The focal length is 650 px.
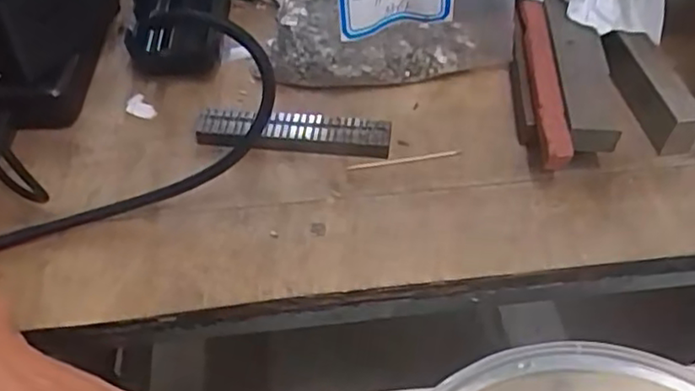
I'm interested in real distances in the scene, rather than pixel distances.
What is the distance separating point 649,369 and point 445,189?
130mm

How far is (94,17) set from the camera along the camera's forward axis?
0.342 m

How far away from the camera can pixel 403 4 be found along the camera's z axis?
32.9 centimetres

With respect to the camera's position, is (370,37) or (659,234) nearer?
(659,234)

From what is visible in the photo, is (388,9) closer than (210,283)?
No

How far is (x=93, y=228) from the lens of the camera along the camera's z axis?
299mm

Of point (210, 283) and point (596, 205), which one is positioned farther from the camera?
point (596, 205)

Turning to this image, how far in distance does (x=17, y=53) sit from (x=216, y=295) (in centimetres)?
15.4

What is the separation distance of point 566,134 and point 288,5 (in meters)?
0.167

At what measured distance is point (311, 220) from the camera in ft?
1.001

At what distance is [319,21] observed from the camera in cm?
35.1

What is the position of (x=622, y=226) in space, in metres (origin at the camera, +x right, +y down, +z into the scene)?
(0.127, 0.014, 0.301)

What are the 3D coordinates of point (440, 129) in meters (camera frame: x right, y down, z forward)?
(0.050, -0.035, 0.346)

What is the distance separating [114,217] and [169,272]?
40mm

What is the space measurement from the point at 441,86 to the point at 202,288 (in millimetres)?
174

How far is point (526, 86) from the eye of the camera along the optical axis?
0.342 metres

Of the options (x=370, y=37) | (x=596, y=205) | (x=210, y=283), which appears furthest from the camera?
(x=370, y=37)

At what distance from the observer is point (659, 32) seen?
37.0 centimetres

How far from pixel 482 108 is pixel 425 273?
11.7 centimetres

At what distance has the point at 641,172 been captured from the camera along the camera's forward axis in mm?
324

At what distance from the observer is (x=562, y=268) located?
28.9 cm

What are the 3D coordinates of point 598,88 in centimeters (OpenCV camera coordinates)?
(12.4, -5.3, 32.0)

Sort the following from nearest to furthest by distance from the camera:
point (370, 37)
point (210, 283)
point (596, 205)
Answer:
point (210, 283)
point (596, 205)
point (370, 37)
